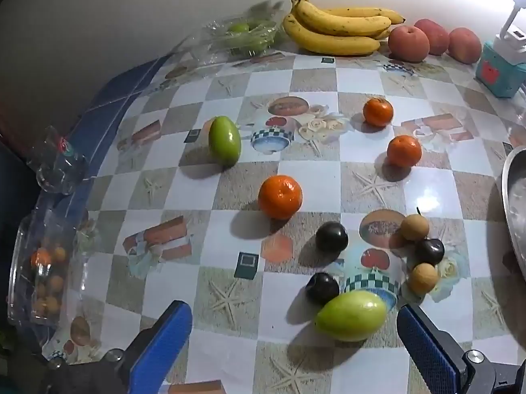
[request] Is the width of the big orange near (280, 193) larger than 100 millimetres? Answer in JSON.
[reply] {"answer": false}
[request] To get the big orange near (280, 193) onto the green mango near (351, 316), is the required image direction down or up? Answer in JSON.
[reply] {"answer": "down"}
[request] Left or right: in which direction does the green mango need to move to be horizontally centred, with the camera kept still? Answer in JSON.
[reply] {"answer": "left"}
